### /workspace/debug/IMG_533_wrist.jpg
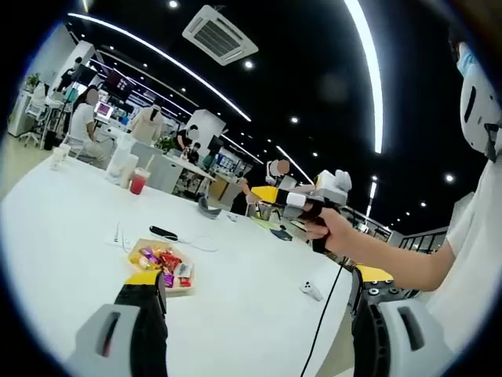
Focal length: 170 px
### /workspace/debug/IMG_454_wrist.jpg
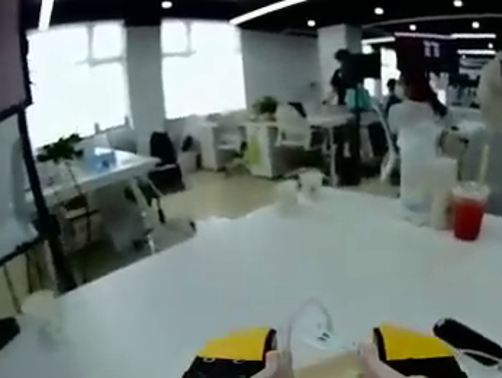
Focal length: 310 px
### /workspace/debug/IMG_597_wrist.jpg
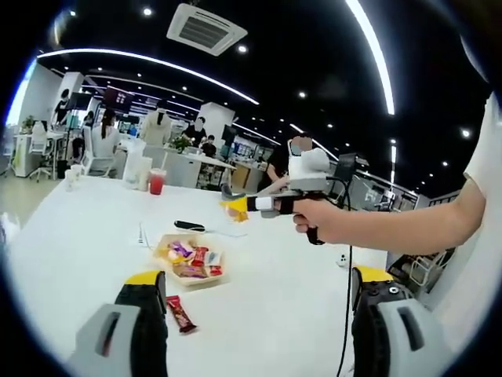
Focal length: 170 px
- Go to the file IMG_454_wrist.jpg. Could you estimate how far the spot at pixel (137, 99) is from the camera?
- about 15.1 feet
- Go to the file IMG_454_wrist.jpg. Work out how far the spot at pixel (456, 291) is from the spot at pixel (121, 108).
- about 16.2 feet
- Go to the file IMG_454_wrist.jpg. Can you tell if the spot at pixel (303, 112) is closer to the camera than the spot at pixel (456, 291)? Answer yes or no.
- no
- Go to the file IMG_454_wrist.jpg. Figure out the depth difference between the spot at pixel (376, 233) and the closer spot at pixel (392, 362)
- about 2.0 feet
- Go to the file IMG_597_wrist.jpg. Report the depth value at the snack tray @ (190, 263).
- about 1.3 feet
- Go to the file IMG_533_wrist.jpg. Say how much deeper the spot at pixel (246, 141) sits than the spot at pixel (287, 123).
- about 6.2 feet
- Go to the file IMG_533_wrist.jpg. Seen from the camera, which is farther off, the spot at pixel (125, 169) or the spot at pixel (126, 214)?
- the spot at pixel (125, 169)
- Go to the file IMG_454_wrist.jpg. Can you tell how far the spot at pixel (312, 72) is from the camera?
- about 21.6 feet
